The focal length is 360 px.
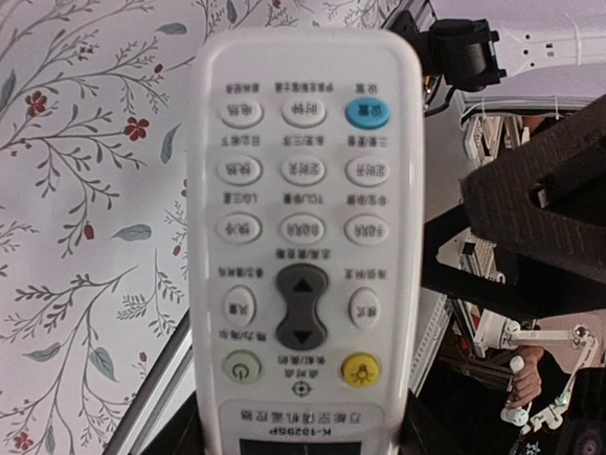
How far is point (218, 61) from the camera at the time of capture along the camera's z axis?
0.212 ft

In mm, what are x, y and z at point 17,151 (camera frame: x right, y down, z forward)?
(-174, -46, 166)

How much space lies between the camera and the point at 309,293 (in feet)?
0.224

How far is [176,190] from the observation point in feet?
0.829

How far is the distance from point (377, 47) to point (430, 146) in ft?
1.764

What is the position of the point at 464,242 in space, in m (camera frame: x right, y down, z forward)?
(0.354, 0.033, 0.732)

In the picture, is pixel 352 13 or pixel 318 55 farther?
pixel 352 13

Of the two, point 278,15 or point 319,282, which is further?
point 278,15

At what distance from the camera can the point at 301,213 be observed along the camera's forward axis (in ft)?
0.220

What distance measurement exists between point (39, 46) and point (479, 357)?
1126 millimetres

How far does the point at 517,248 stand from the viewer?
6.9 cm

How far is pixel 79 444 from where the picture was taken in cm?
20.2

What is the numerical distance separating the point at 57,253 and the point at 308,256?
7.95 inches

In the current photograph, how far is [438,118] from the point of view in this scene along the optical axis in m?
0.570

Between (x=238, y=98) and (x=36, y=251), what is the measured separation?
0.198 meters

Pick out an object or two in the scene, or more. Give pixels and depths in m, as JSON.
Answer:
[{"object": "remote control", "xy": [307, 240], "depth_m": 0.068}]

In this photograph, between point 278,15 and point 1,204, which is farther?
point 278,15

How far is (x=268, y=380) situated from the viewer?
0.070 metres
